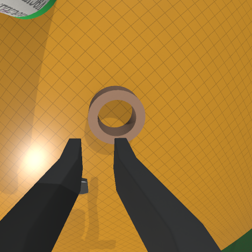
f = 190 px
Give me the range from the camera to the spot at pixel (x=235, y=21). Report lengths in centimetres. Estimated at 15.0cm.
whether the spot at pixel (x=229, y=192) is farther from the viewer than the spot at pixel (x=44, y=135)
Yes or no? Yes
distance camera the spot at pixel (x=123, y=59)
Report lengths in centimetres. Maybe 15.2cm.
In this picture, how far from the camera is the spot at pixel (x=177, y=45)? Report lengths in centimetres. Maybe 15.4cm.
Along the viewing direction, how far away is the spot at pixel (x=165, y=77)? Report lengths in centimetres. Somewhere near 16.4cm.
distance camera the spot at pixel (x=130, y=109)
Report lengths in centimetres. The spot at pixel (x=130, y=109) sits about 17.1cm away.
